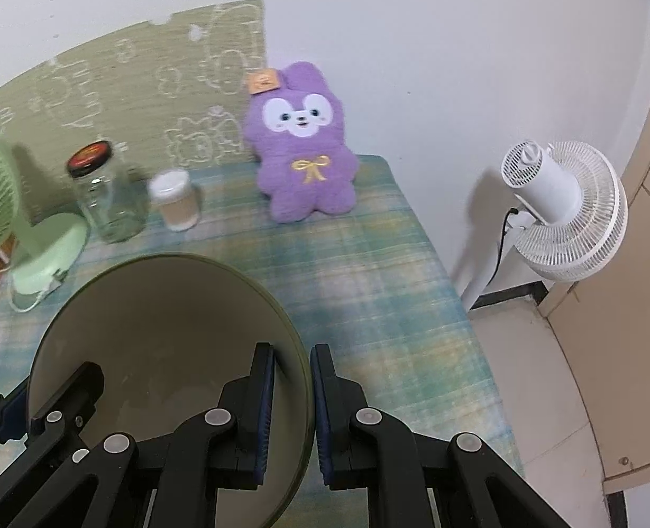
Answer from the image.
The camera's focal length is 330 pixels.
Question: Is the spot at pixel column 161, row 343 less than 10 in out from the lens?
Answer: yes

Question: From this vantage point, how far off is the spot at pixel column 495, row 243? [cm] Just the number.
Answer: 59.6

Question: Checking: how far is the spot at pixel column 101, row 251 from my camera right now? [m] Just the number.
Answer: 0.398

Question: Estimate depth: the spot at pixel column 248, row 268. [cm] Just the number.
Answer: 38.1

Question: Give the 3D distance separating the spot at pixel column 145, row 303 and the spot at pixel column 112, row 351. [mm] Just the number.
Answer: 31

